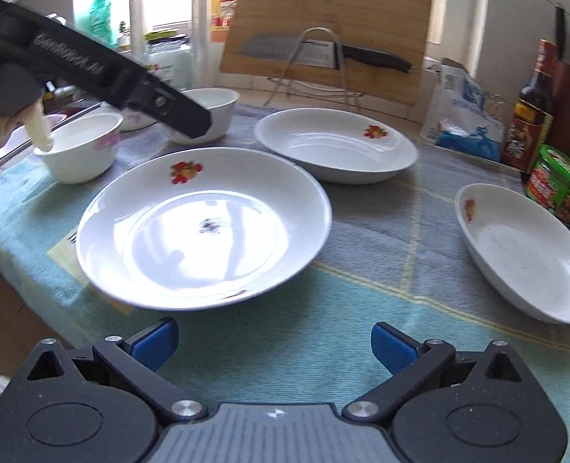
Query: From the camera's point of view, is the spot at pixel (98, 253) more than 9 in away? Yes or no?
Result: No
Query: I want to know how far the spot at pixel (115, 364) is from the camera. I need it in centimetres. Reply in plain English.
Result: The depth of the spot at pixel (115, 364) is 6.5 cm.
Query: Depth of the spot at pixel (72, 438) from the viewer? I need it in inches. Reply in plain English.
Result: The camera is separated from the spot at pixel (72, 438) by 1.3 in.
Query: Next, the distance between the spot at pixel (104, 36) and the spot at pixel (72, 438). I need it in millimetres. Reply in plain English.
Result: From the spot at pixel (104, 36) to the spot at pixel (72, 438) it is 1038 mm.
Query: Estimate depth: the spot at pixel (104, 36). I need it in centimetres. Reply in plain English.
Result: Seen from the camera, the spot at pixel (104, 36) lies at a depth of 65.5 cm.
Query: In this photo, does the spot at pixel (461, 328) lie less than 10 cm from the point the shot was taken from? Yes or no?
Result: No
